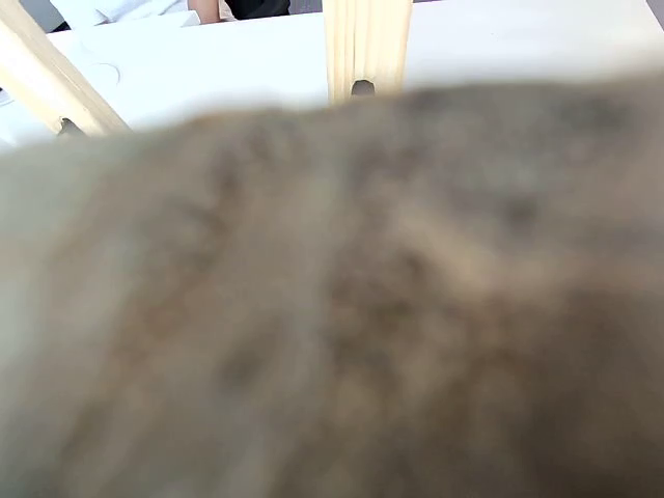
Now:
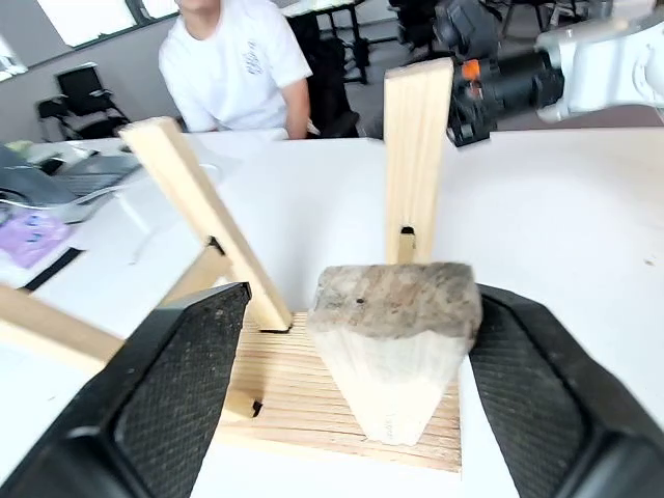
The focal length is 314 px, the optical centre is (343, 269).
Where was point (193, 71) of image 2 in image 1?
out of view
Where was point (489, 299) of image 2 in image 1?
on the gripper
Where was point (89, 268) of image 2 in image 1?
out of view
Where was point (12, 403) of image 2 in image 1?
out of view
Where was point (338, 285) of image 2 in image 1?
moved
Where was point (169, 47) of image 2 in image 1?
out of view
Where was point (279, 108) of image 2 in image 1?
out of view
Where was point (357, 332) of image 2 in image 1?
moved
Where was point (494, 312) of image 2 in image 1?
on the gripper
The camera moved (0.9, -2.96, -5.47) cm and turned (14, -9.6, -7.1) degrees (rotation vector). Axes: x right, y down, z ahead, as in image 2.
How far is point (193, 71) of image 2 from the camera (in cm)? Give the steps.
Match in image 1: out of view, so can't triangulate
Depth by eye ≈ 102.9 cm
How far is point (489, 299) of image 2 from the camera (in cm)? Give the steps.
Match in image 1: it moves with the camera, so can't triangulate
Depth by eye ≈ 7.7 cm
